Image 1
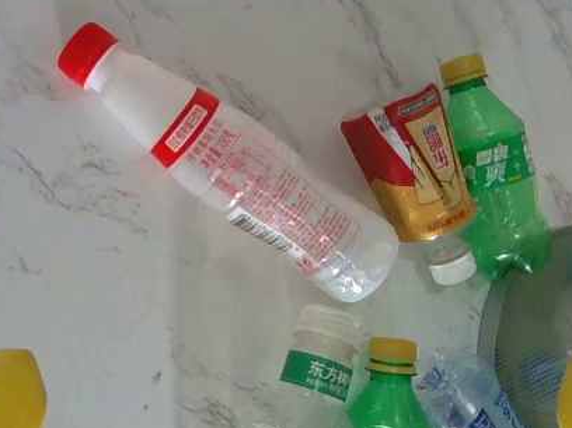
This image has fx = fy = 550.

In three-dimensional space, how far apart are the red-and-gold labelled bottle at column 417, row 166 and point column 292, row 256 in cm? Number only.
9.7
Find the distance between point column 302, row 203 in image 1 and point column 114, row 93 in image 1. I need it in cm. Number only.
10.9
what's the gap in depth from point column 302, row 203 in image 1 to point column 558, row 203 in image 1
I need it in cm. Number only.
19.7
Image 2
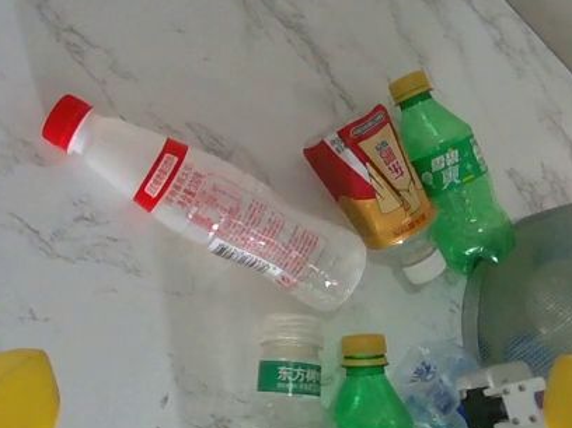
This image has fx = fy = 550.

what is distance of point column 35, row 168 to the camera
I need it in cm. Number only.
31.9
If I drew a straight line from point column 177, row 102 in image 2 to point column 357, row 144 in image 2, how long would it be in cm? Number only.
12.4
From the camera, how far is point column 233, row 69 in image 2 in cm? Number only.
39.3
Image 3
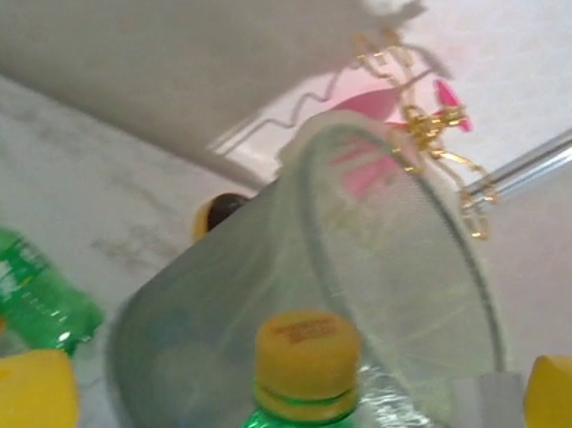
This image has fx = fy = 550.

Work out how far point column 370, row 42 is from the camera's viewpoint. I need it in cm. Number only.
63.8
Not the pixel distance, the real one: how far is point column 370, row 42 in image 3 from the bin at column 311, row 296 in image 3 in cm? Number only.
39.5
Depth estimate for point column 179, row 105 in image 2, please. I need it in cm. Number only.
36.9
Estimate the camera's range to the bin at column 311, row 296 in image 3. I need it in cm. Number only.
34.7
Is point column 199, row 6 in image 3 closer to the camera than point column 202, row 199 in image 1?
No
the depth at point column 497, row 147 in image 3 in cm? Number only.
86.0
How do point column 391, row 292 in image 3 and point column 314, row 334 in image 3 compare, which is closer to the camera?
point column 314, row 334 in image 3
